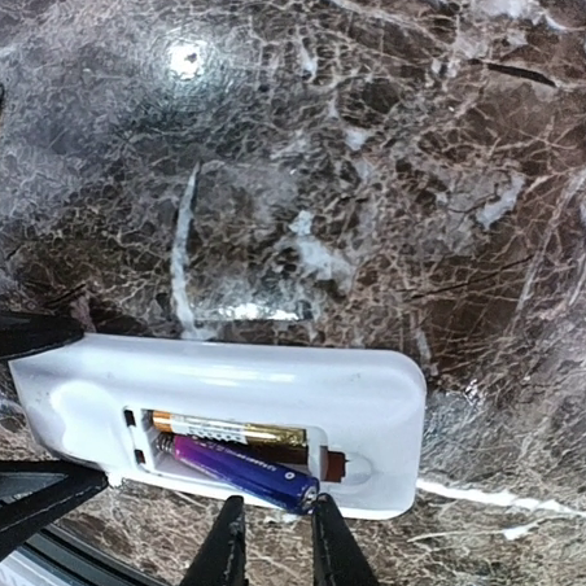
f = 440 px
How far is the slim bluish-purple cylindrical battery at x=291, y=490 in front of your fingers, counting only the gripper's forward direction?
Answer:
0.8 cm.
